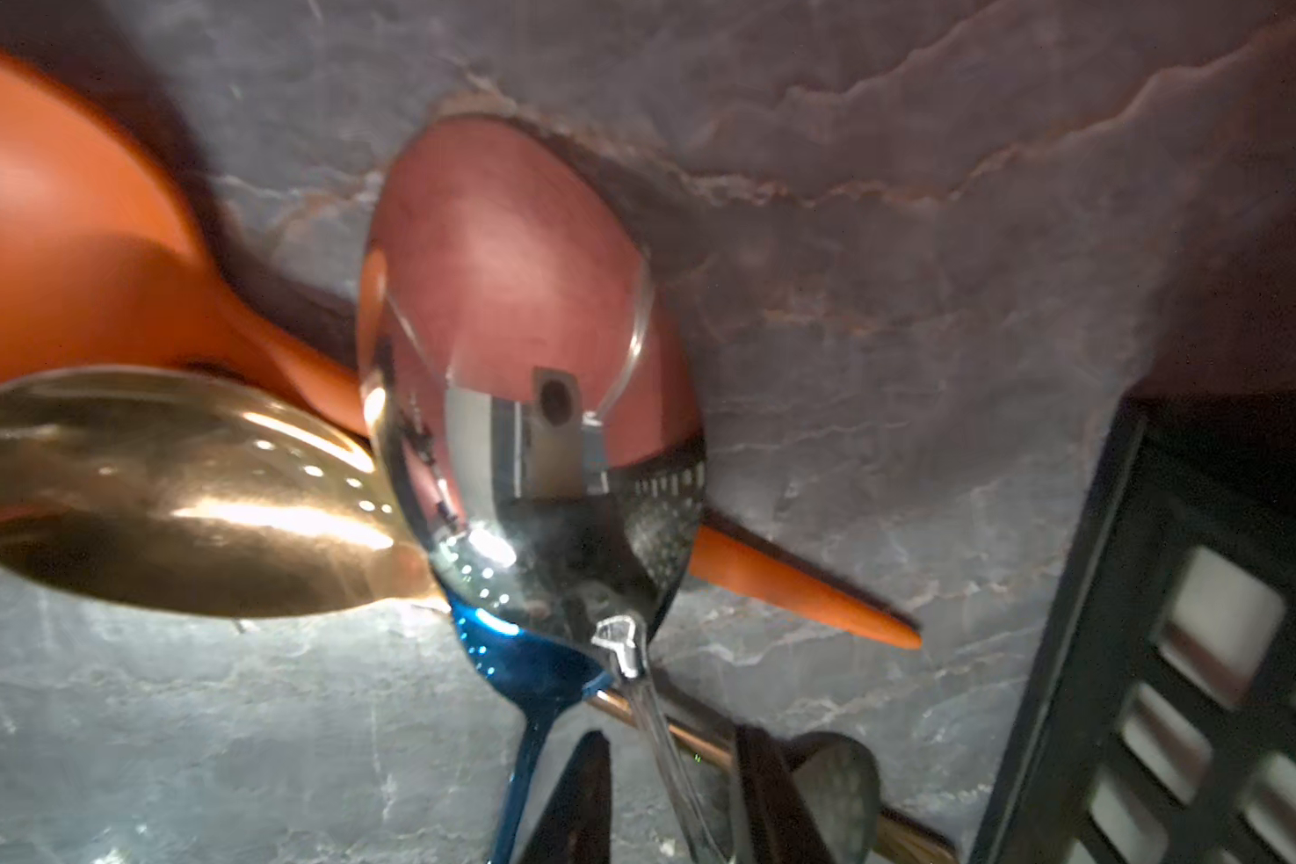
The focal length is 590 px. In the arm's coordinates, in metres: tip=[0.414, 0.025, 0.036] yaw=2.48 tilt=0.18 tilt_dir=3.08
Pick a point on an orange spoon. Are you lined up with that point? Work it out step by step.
Orange spoon: pixel (1, 216)
Where the gripper would land: (656, 657)
Offset right in the picture ≈ -0.081 m
Offset up in the picture ≈ 0.079 m
Picture right, in the arm's axes = (cos(yaw), sin(yaw)) = (cos(2.48), sin(2.48)) = (-0.789, 0.614)
Picture up, in the arm's axes = (-sin(yaw), cos(yaw)) = (-0.614, -0.789)
Move = offset right * picture right + offset up * picture up = -0.081 * (-0.789, 0.614) + 0.079 * (-0.614, -0.789) = (0.015, -0.112) m
New position = tip + move = (0.414, 0.025) + (0.015, -0.112) = (0.429, -0.087) m
Length of the move = sqrt(0.015^2 + (-0.112)^2) = 0.113 m
Lined up (within 0.02 m)? 0.113 >= 0.02, so no
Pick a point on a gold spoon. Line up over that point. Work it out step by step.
Gold spoon: pixel (156, 490)
Where the gripper would land: (656, 657)
Offset right in the picture ≈ -0.070 m
Offset up in the picture ≈ 0.046 m
Picture right, in the arm's axes = (cos(yaw), sin(yaw)) = (cos(2.48), sin(2.48)) = (-0.789, 0.614)
Picture up, in the arm's axes = (-sin(yaw), cos(yaw)) = (-0.614, -0.789)
Move = offset right * picture right + offset up * picture up = -0.070 * (-0.789, 0.614) + 0.046 * (-0.614, -0.789) = (0.027, -0.079) m
New position = tip + move = (0.414, 0.025) + (0.027, -0.079) = (0.441, -0.054) m
Length of the move = sqrt(0.027^2 + (-0.079)^2) = 0.083 m
Lined up before moving (within 0.02 m)? 0.083 >= 0.02, so no
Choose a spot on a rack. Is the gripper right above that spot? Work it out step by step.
Rack: pixel (1251, 691)
Where the gripper would land: (656, 657)
Offset right in the picture ≈ 0.088 m
Offset up in the picture ≈ 0.014 m (measured parallel to the ground, though from here the point appears below the landing spot)
Picture right, in the arm's axes = (cos(yaw), sin(yaw)) = (cos(2.48), sin(2.48)) = (-0.789, 0.614)
Picture up, in the arm's axes = (-sin(yaw), cos(yaw)) = (-0.614, -0.789)
Move = offset right * picture right + offset up * picture up = 0.088 * (-0.789, 0.614) + 0.014 * (-0.614, -0.789) = (-0.078, 0.043) m
New position = tip + move = (0.414, 0.025) + (-0.078, 0.043) = (0.336, 0.068) m
Length of the move = sqrt((-0.078)^2 + 0.043^2) = 0.089 m
Lined up (within 0.02 m)? 0.089 >= 0.02, so no
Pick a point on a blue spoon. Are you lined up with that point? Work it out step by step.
Blue spoon: pixel (521, 654)
Where the gripper would land: (656, 657)
Offset right in the picture ≈ -0.023 m
Offset up in the picture ≈ 0.016 m
Picture right, in the arm's axes = (cos(yaw), sin(yaw)) = (cos(2.48), sin(2.48)) = (-0.789, 0.614)
Picture up, in the arm's axes = (-sin(yaw), cos(yaw)) = (-0.614, -0.789)
Move = offset right * picture right + offset up * picture up = -0.023 * (-0.789, 0.614) + 0.016 * (-0.614, -0.789) = (0.008, -0.027) m
New position = tip + move = (0.414, 0.025) + (0.008, -0.027) = (0.422, -0.002) m
Length of the move = sqrt(0.008^2 + (-0.027)^2) = 0.028 m
Lined up (within 0.02 m)? 0.028 >= 0.02, so no
